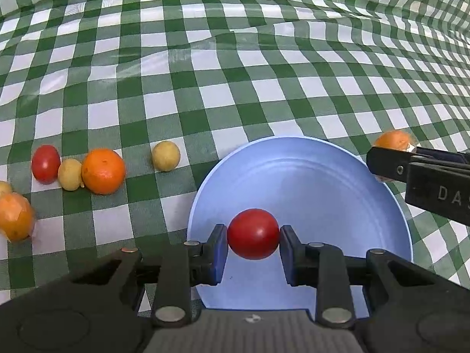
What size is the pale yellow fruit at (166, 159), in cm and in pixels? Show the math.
Real size ≈ 2.7 cm
Edges: (166, 140), (166, 171)
Size in pixels = 171 - 140 = 31 px
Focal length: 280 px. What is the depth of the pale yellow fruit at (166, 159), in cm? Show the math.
Depth = focal length · real size / size in pixels = 280 · 2.7 / 31 = 24.4 cm
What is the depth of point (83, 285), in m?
0.063
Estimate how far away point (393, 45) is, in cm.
48.3
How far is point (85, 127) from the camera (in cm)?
24.5
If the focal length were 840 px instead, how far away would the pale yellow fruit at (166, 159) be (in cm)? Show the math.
Depth = focal length · real size / size in pixels = 840 · 2.7 / 31 = 73.2 cm
